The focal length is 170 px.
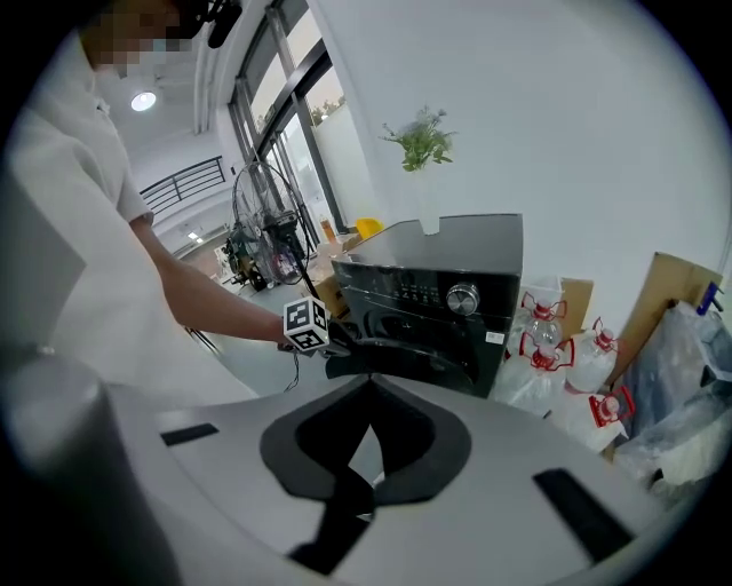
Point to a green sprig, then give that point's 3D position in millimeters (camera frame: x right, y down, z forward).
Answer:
(421,141), at (141, -407, 371)

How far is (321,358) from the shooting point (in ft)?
4.432

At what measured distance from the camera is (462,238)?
1.400 feet

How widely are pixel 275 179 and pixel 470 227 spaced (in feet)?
10.863

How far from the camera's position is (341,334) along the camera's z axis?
1.393 ft

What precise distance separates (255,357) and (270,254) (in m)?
2.134

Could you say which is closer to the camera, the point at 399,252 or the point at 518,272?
the point at 518,272

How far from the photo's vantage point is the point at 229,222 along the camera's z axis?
3.841m

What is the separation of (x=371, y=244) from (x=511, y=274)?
0.483 metres

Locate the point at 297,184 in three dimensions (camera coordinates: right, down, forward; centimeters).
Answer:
(-104.3, -156.8, 219.9)

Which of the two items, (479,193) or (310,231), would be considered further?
(310,231)

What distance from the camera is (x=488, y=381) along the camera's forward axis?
0.396 m

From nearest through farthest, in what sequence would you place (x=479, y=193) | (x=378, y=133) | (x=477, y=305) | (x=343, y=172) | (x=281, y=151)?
(x=477, y=305) < (x=479, y=193) < (x=378, y=133) < (x=343, y=172) < (x=281, y=151)

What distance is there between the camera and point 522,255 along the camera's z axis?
26.9 centimetres

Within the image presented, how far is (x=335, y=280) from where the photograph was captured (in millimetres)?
1547

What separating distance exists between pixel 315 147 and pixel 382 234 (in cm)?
178.3

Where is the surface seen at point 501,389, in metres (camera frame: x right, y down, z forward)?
(0.470, 0.348, 0.478)

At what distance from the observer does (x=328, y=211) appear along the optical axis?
2040mm
